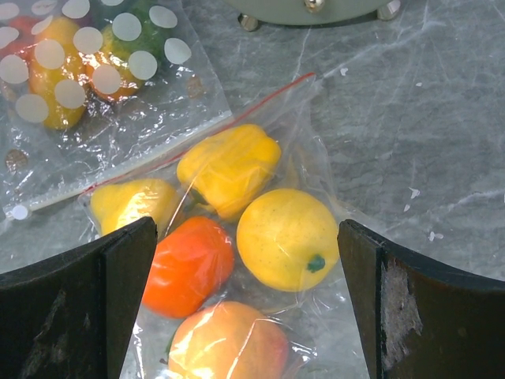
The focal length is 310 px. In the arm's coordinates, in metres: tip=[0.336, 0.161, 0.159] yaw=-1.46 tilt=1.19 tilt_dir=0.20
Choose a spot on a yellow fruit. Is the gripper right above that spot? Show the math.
Yellow fruit: pixel (288, 230)
Spot straight below the gripper: (273, 240)
Offset right in the picture ≈ 0.011 m
Offset up in the picture ≈ 0.006 m
Picture right, in the arm's axes = (cos(yaw), sin(yaw)) = (cos(-1.46), sin(-1.46)) = (0.111, -0.994)
Picture up, in the arm's axes = (-sin(yaw), cos(yaw)) = (0.994, 0.111)
Move = offset right * picture right + offset up * picture up = 0.011 * (0.111, -0.994) + 0.006 * (0.994, 0.111) = (0.007, -0.010) m
Goal = tip + move = (0.336, 0.161) + (0.007, -0.010) = (0.343, 0.151) m
Length of the move = sqrt(0.007^2 + (-0.010)^2) = 0.012 m
Lined up (within 0.02 m)? 0.012 < 0.02, so yes
